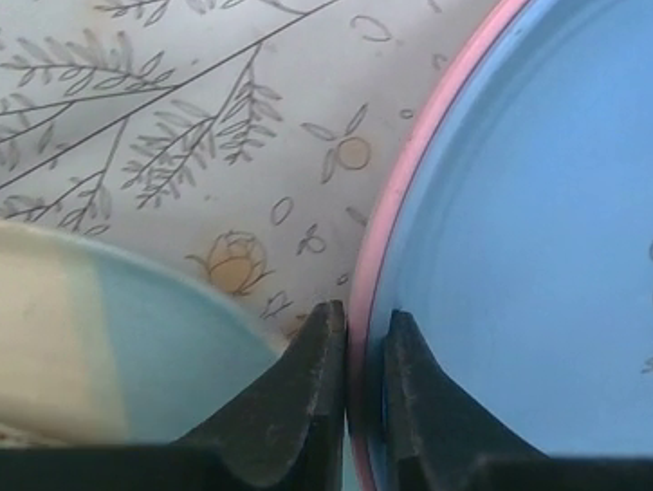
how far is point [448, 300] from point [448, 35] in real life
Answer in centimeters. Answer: about 7.5 cm
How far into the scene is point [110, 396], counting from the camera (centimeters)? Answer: about 20.5 cm
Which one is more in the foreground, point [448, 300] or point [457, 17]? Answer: point [448, 300]
